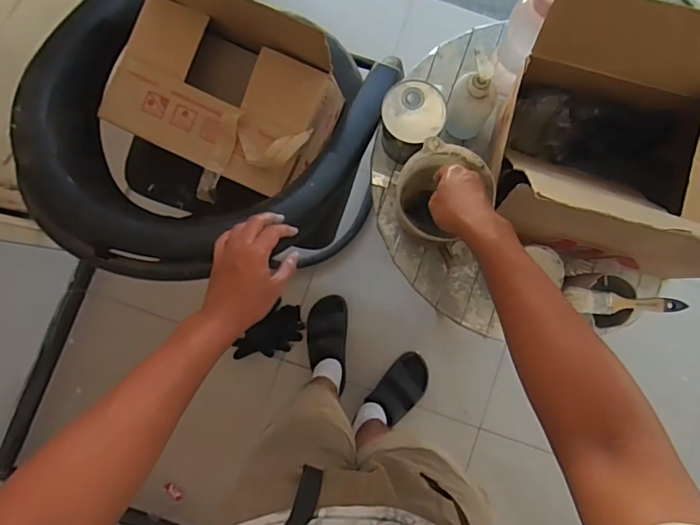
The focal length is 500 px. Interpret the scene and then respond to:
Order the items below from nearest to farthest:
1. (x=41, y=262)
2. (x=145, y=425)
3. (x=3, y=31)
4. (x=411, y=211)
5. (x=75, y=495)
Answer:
(x=75, y=495) → (x=145, y=425) → (x=411, y=211) → (x=3, y=31) → (x=41, y=262)

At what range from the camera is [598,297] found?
71.1 cm

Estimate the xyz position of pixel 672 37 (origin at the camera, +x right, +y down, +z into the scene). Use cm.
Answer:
(43.3, -30.3, 61.5)

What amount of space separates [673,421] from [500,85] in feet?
4.131

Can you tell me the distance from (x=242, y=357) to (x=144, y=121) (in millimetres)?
768

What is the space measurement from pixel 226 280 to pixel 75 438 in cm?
22.4

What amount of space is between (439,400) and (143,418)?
1152mm

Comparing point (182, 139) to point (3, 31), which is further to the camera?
point (3, 31)

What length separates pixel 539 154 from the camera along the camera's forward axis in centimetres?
84.0

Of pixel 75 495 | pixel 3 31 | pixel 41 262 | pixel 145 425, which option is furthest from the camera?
pixel 41 262

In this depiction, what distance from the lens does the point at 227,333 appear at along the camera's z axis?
22.28 inches

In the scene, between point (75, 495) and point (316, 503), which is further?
point (316, 503)

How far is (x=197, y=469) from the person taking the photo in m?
1.471

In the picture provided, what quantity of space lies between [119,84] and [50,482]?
29.74 inches

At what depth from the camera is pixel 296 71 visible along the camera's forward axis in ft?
2.754

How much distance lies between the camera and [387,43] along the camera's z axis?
1612mm

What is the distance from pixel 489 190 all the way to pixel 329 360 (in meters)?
0.853

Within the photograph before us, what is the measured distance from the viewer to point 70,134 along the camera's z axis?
0.886 m

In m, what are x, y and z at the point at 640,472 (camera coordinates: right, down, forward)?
(0.202, 0.145, 0.337)

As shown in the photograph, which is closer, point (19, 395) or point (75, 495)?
point (75, 495)

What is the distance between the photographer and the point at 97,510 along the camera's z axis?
0.409 meters

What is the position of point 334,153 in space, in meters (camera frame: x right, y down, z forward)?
(-0.024, -0.186, 0.844)

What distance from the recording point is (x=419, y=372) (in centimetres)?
142.4
